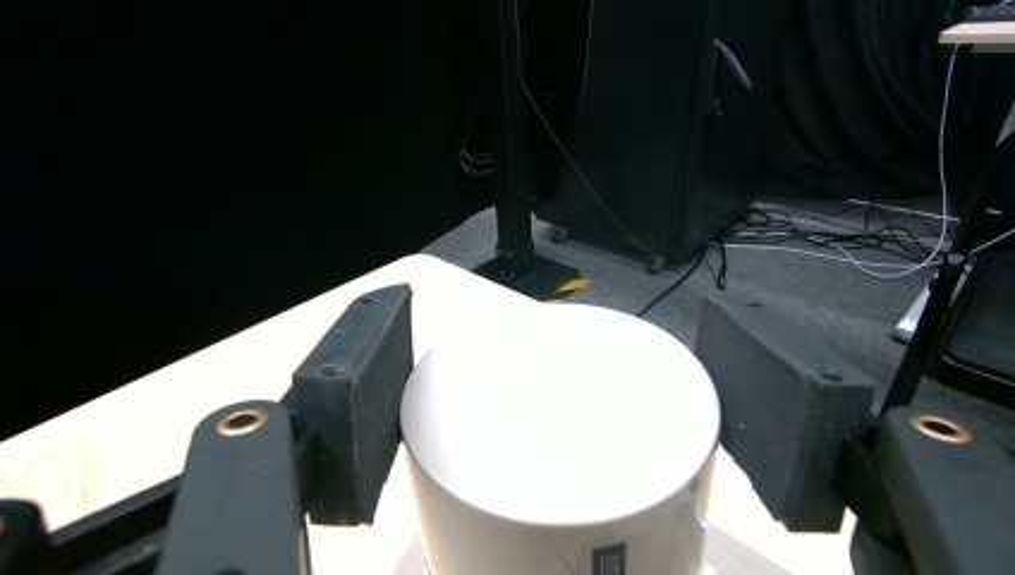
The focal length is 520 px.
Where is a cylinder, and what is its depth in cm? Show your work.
Location: (558, 415)
Edge pixels: (405, 438), (716, 438)
Apparent size = 716 - 405 = 311 px
Physical size ≈ 4.2 cm
Depth = focal length · physical size / apparent size = 520 · 4.2 / 311 = 7.0 cm
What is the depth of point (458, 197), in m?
1.636
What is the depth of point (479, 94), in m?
1.570
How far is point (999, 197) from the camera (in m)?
0.615
